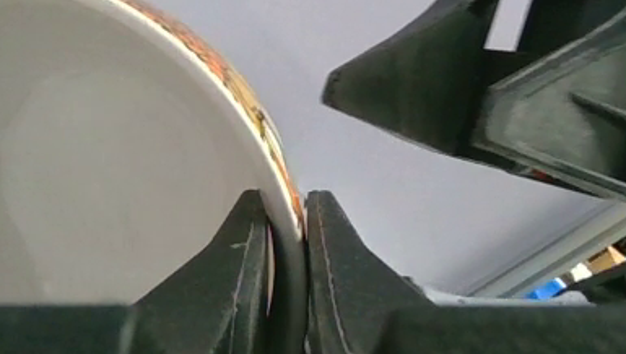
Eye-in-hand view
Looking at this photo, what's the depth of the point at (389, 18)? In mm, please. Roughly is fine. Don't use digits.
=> Six hundred fifty-six millimetres
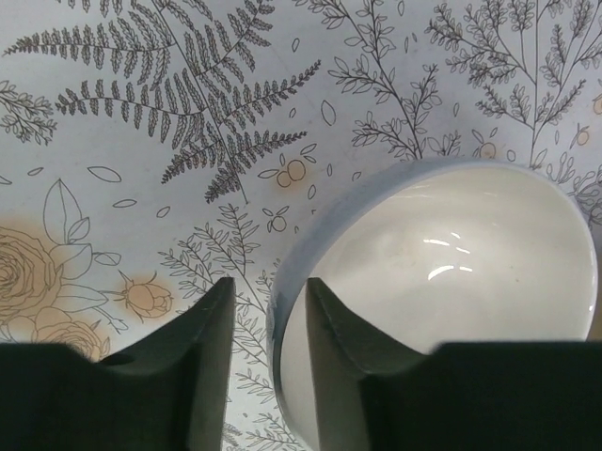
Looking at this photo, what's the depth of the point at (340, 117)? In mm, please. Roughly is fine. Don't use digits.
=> One hundred seventy-one millimetres
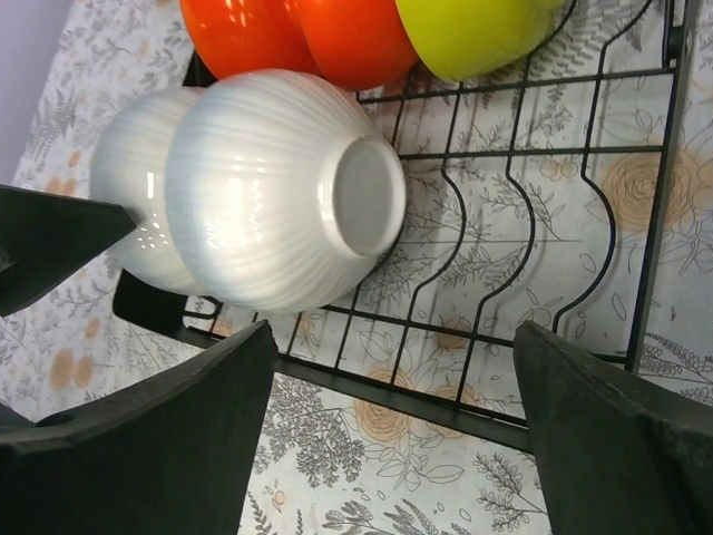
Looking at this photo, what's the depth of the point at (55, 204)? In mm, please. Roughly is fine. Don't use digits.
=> Two hundred twenty-three millimetres
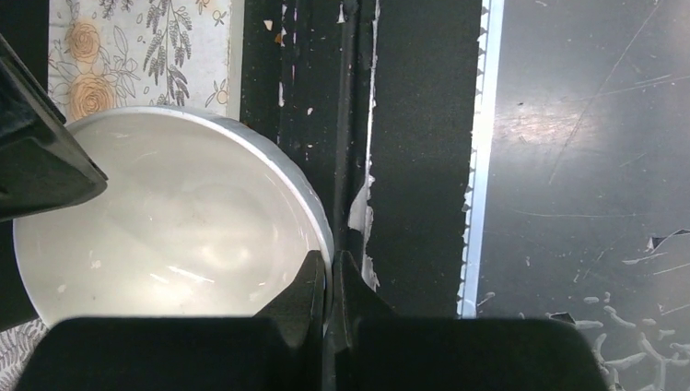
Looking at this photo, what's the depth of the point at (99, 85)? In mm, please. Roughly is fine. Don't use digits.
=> Two hundred seventy-seven millimetres
